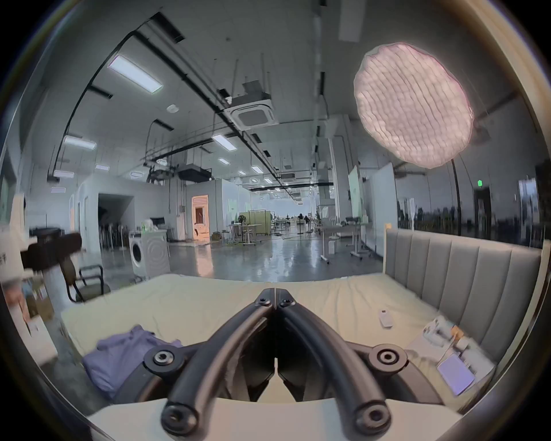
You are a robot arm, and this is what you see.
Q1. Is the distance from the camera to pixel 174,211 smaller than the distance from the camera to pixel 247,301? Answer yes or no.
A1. no

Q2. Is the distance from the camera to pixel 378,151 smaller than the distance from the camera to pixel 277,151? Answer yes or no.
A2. yes

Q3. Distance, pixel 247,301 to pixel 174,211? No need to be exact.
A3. 25 feet

